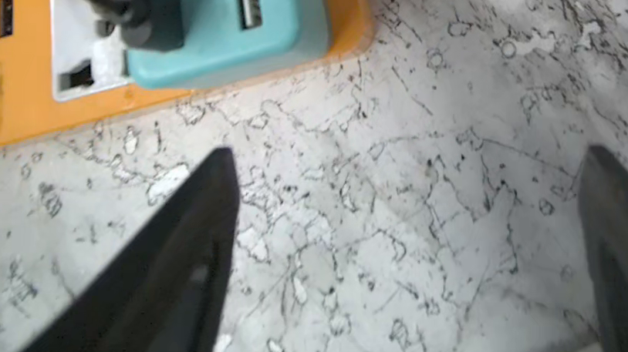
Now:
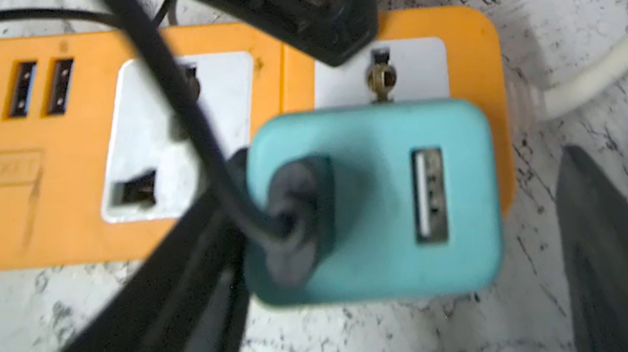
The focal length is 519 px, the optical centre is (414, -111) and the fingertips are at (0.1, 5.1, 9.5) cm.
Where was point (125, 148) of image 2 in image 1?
[64, 48]
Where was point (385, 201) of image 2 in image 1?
[217, 8]
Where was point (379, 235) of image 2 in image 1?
[214, 28]
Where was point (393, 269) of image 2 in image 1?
[226, 47]
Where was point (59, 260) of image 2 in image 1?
[28, 135]
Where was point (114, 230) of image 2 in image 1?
[66, 106]
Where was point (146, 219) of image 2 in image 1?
[89, 93]
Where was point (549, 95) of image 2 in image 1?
out of view
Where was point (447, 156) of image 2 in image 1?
out of view
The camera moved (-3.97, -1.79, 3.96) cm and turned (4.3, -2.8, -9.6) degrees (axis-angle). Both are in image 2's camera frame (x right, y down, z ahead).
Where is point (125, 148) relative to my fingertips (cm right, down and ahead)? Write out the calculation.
Match in image 1: (64, 48)
Lens distortion: small
Corrected for the turn = (64, 48) rotated by (-4.3, 2.8, 9.6) degrees = (68, 27)
Shift in y = 27 − 148 = -121 px
Pixels from centre = 27 − (-111) = 138 px
Depth = (focal length × move down − pixels from centre × move ahead) ÷ shift = (519 × (-1.79) − 138 × 3.96) ÷ (-121) = (-929.01 − 546.48) ÷ (-121) = -1475.49 ÷ (-121) = 12.2 cm
Right of the camera ≈ -6.8 cm
Down from the camera ≈ 5.7 cm
From the fingertips = (right, down, depth) − fingertips = (-6.8, 5.7, 12.2) − (0.1, 5.1, 9.5) = (-6.9, 0.6, 2.7) cm
Between the fingers? no
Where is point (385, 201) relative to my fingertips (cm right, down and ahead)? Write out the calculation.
Match in image 1: (217, 8)
Lens distortion: small
Corrected for the turn = (217, 8) rotated by (-4.3, 2.8, 9.6) degrees = (222, 14)
Shift in y = 14 − 201 = -187 px
Pixels from centre = 14 − (-111) = 125 px
Depth = (focal length × move down − pixels from centre × move ahead) ÷ shift = (519 × (-1.79) − 125 × 3.96) ÷ (-187) = (-929.01 − 495) ÷ (-187) = -1424.01 ÷ (-187) = 7.6 cm
Right of the camera ≈ -0.4 cm
Down from the camera ≈ 4.3 cm
From the fingertips = (right, down, depth) − fingertips = (-0.4, 4.3, 7.6) − (0.1, 5.1, 9.5) = (-0.5, -0.8, -1.9) cm
Between the fingers? maybe
